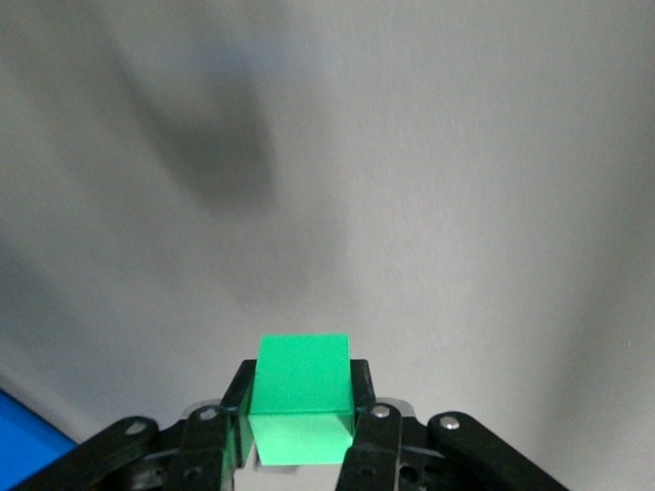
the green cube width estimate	3.3 centimeters
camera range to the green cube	12.6 centimeters
